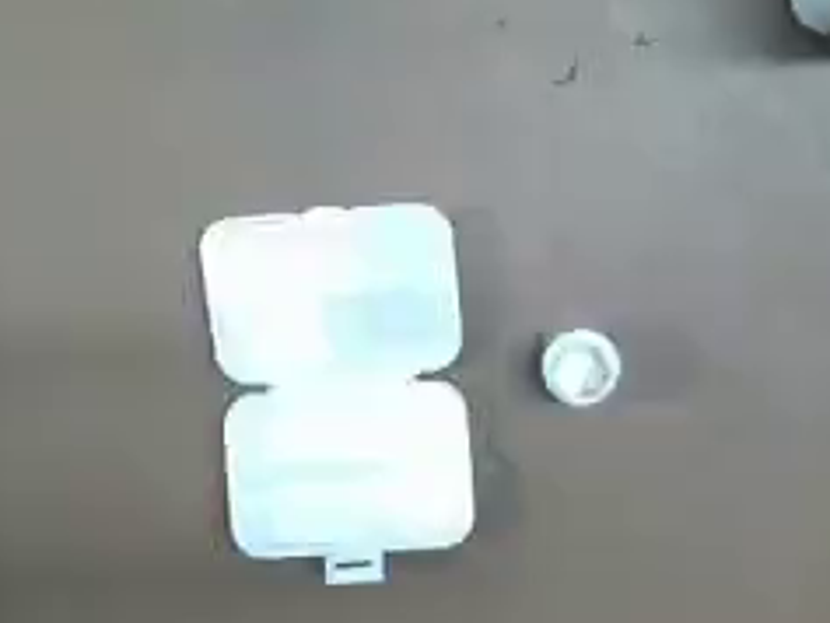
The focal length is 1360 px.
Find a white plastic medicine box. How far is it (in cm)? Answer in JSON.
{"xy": [334, 306], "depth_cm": 59.6}
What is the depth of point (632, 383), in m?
0.623
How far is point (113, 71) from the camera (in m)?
0.592
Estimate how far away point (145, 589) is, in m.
0.645
